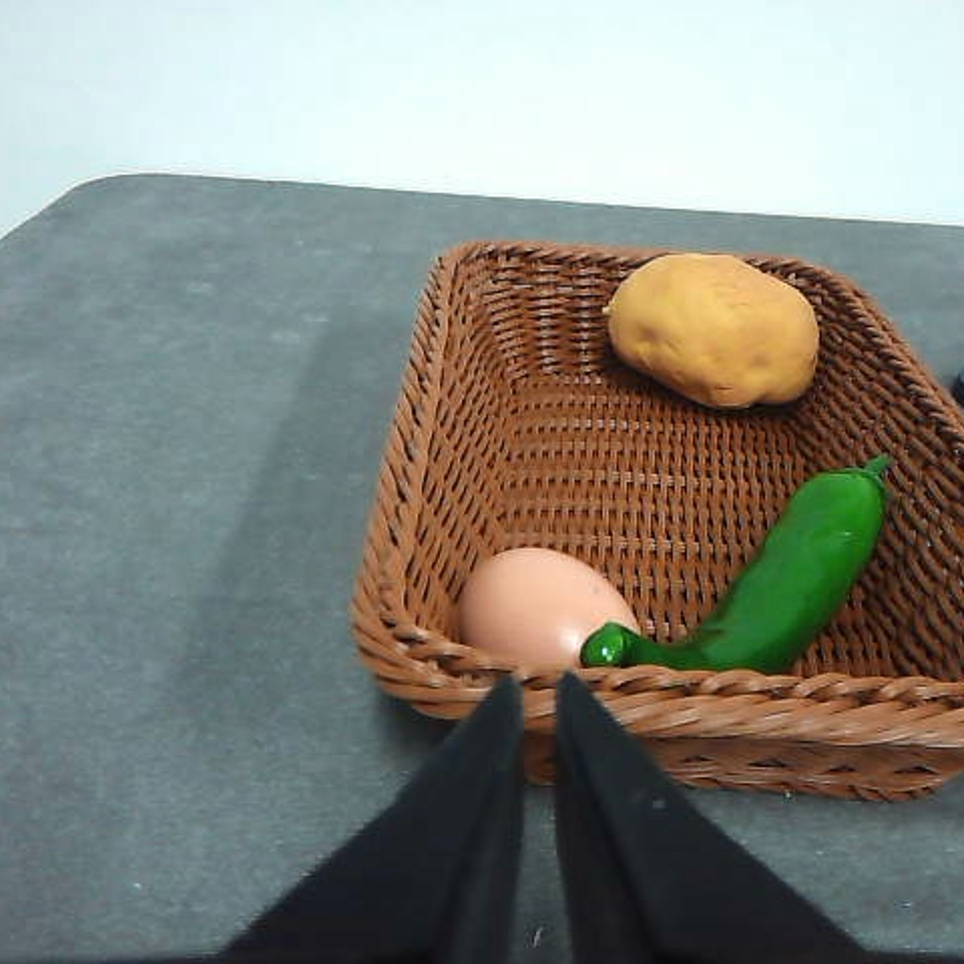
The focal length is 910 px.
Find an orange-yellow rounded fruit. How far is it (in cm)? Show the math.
Location: (709, 326)
Endpoints: (623, 281), (810, 378)
Span in pixels = √((810 - 623)² + (378 - 281)²) = 211 px
True span ≈ 9.1 cm
Distance = focal length · true span / span in pixels = 910 · 9.1 / 211 = 39.2 cm
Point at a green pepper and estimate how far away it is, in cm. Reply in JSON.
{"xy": [786, 597], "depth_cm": 26.8}
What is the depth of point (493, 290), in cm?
42.5
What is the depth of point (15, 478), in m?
0.355
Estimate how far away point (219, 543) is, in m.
0.331
